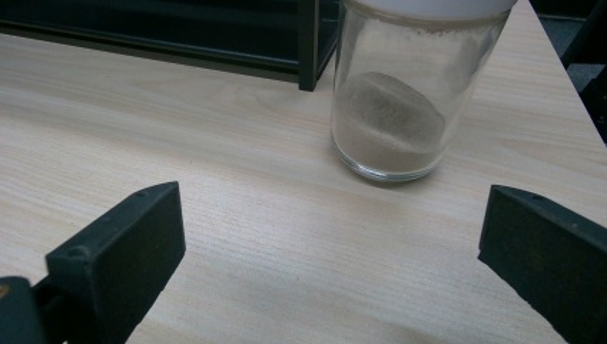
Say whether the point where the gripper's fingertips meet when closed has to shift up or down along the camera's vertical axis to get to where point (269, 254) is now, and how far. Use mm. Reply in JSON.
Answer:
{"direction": "down", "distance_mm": 34}

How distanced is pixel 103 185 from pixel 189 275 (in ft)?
0.276

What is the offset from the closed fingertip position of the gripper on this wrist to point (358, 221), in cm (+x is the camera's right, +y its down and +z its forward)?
(2.1, 2.0, 5.4)

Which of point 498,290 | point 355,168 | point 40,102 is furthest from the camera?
point 40,102

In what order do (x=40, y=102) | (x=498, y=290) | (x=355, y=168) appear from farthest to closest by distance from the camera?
(x=40, y=102), (x=355, y=168), (x=498, y=290)

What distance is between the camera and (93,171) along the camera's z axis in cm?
18.9

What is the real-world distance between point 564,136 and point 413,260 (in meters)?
0.154

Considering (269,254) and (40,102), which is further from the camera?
(40,102)

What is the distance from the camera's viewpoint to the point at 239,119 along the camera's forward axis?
225 mm

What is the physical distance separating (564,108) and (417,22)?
0.193m

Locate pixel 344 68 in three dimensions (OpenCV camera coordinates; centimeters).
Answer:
(2.0, -5.0, 15.1)

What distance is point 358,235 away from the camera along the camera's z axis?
0.526 ft

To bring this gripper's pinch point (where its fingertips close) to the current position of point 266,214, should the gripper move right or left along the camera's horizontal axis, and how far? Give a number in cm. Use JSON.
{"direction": "left", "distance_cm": 2.8}

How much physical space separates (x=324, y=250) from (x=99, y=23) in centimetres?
32.2

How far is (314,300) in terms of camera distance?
0.452 ft

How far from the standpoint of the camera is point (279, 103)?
0.239 meters

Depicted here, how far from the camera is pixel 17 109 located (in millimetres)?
230

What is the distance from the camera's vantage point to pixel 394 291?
14.1 centimetres

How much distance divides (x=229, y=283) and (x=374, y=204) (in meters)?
0.086

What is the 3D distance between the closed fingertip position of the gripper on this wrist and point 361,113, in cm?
6.0

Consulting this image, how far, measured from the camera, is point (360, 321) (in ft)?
0.431

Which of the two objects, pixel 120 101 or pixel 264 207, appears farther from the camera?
pixel 120 101

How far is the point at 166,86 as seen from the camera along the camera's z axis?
0.254 metres

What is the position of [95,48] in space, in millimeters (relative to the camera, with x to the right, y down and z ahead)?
(-201, -119, 298)

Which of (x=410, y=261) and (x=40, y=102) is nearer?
(x=410, y=261)

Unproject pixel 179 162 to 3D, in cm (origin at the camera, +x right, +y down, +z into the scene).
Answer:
(-7.8, -0.6, 19.6)

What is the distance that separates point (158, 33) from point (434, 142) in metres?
0.269
